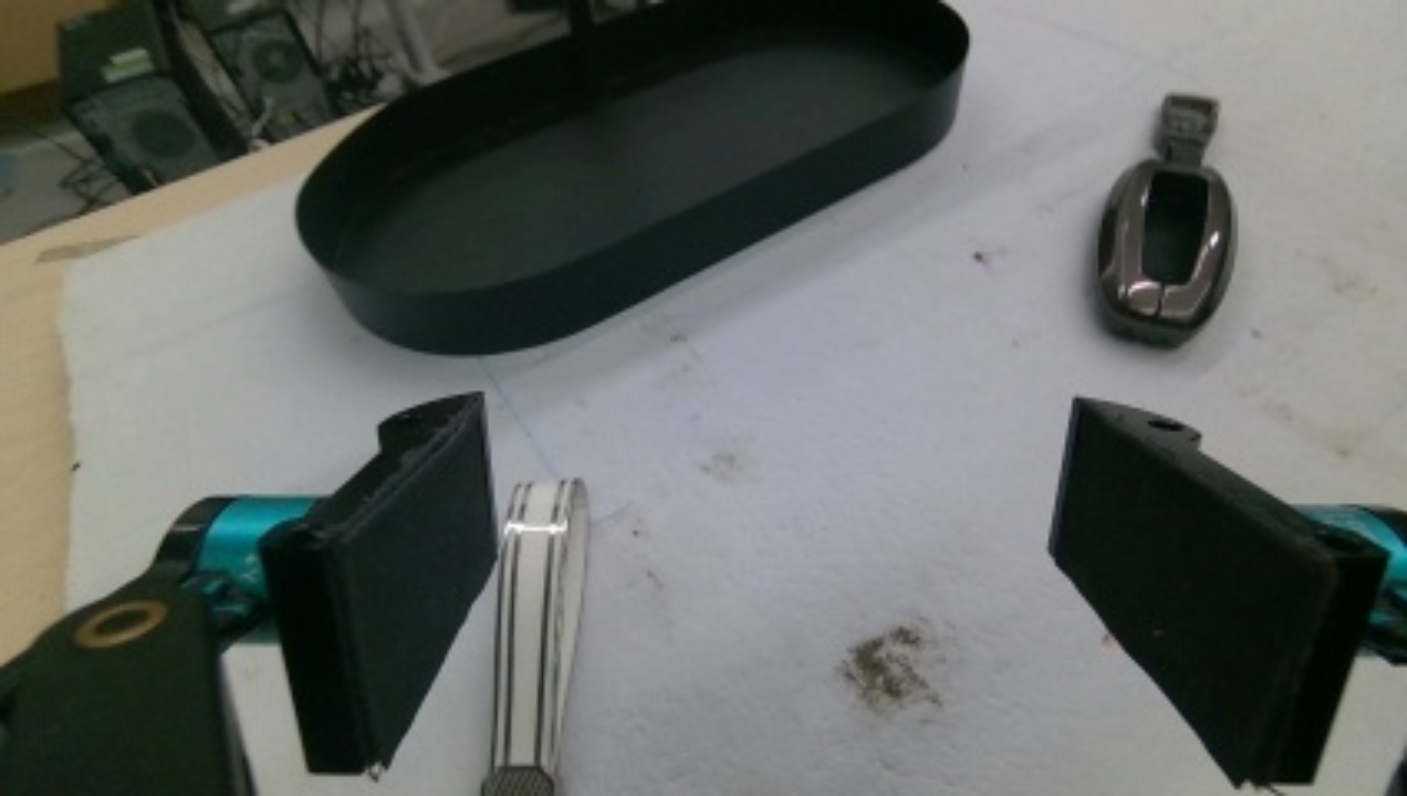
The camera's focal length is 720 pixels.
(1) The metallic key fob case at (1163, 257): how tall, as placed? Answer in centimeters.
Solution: 1.9 cm
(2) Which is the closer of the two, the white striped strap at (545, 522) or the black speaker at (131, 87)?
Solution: the white striped strap
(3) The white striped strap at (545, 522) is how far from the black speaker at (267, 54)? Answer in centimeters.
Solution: 154.2 cm
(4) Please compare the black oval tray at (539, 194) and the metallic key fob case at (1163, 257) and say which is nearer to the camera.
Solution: the metallic key fob case
